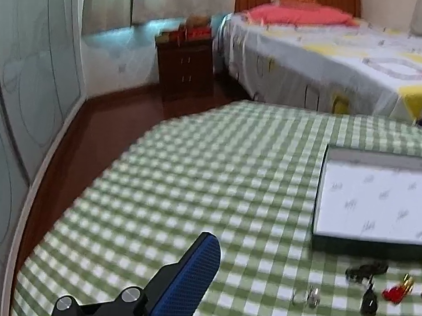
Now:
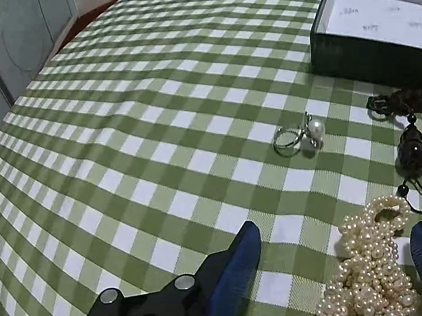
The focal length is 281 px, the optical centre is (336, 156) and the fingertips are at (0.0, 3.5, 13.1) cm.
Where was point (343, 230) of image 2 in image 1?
out of view
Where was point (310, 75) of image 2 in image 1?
[310, 251]
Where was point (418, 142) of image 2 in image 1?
[372, 300]
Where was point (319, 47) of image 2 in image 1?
[315, 238]
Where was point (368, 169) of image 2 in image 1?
[345, 314]
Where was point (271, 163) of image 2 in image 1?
[292, 311]
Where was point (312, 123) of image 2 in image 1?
[313, 291]
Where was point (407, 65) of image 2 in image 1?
[370, 248]
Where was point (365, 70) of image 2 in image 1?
[344, 247]
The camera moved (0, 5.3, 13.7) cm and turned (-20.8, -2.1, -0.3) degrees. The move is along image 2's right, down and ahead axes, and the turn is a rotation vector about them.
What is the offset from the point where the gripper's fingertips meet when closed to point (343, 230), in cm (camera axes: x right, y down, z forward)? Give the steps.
Same point in image 1: out of view, so can't triangulate
Depth by eye ~ 12.2 cm
Right of the camera = (x - centre x) * depth / focal length = (343 - 336) * 12.2 / 281 = 0.3 cm
Down from the camera = (y - centre y) * depth / focal length = (230 - 156) * 12.2 / 281 = 3.2 cm
Offset = (right, down, depth) - fingertips = (0.3, 3.2, 12.2) - (0.0, 3.5, 13.1) = (0.3, -0.3, -0.9) cm
Between the fingers? yes
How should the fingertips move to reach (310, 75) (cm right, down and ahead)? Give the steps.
Same point in image 1: (310, 251)
Lens distortion: too large to triangulate
Depth by eye ~ 20.1 cm
Right of the camera ~ -1.9 cm
Down from the camera ~ -6.0 cm
Offset = (right, down, depth) - fingertips = (-1.9, -6.0, 20.1) - (0.0, 3.5, 13.1) = (-1.9, -9.5, 7.0) cm
Between the fingers? no
